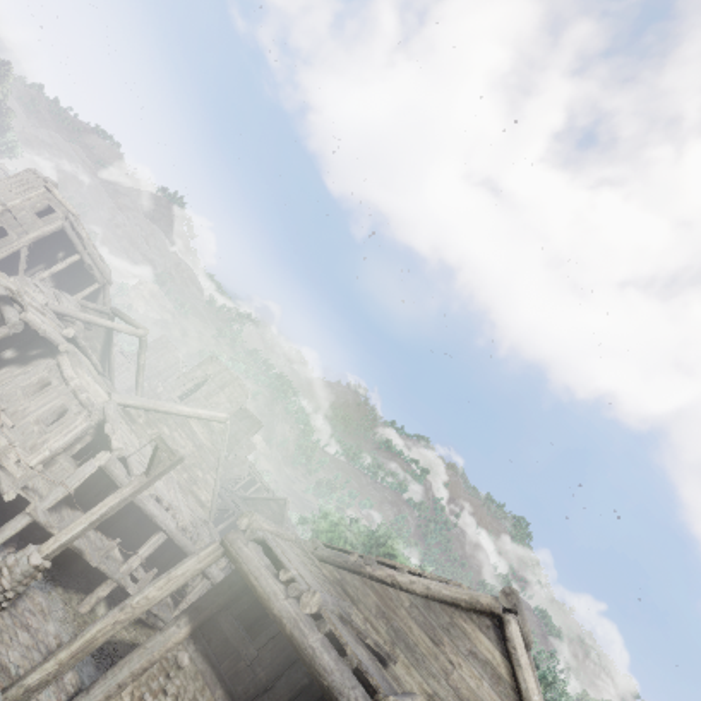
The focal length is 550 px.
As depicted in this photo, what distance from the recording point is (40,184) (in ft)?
108

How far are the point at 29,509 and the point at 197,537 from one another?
720cm

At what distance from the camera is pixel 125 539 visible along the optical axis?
73.6ft

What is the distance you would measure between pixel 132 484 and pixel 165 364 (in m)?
63.0

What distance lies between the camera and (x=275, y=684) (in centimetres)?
1183

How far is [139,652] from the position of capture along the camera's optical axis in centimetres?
1252

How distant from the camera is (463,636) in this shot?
39.6ft

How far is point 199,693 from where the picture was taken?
1215 centimetres

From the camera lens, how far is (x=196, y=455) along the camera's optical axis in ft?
76.3

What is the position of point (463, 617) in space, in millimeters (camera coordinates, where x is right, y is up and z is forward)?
(2447, -5744, 12260)

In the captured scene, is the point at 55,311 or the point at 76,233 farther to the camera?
the point at 76,233

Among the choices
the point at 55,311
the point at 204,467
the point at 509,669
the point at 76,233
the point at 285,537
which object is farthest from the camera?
the point at 76,233

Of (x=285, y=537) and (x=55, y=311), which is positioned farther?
(x=55, y=311)

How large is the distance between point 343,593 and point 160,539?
33.0 feet

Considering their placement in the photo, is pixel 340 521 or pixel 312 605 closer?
pixel 312 605

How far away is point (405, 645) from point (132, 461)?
1108cm

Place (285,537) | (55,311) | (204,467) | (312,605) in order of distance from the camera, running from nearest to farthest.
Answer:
(312,605) < (285,537) < (204,467) < (55,311)

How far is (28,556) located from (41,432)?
7.40 m

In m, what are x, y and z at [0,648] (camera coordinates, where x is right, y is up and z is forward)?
(-7.03, -5.95, 11.52)

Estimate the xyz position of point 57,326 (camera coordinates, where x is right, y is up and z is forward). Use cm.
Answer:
(-1224, 107, 2300)

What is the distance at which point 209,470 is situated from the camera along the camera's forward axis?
24.1 m

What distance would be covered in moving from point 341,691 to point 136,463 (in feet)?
39.0

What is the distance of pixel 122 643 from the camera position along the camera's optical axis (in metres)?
19.9
